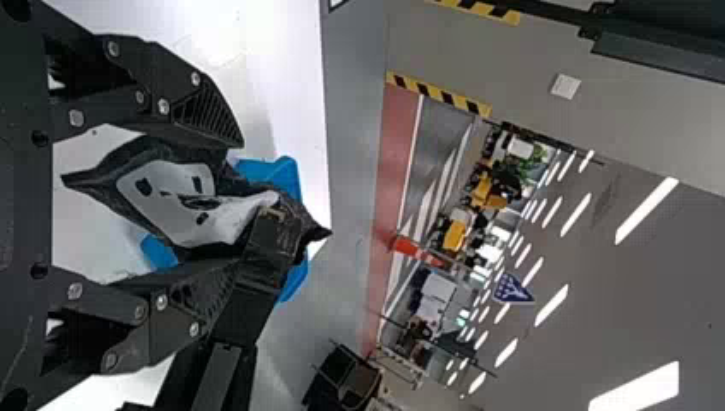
What is the depth value of the spot at (450, 363) (metres)? Roughly is fine. Leave out the unit.
=> 7.2
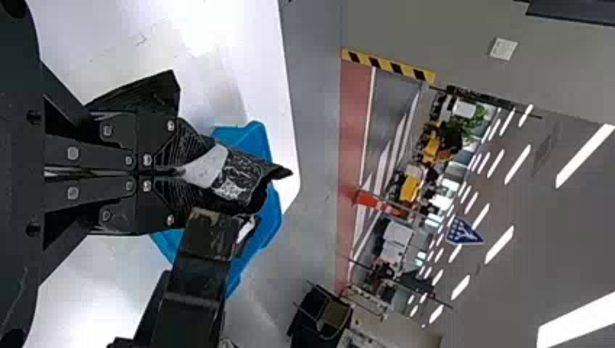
What is the depth value of the spot at (482, 141) (metres)? Roughly is fine. Leave out the unit.
=> 9.1
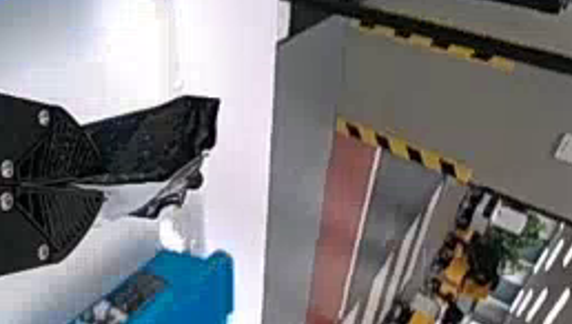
What is the depth value of the spot at (482, 209) (metres)? Roughly is fine. Leave out the unit.
=> 9.4
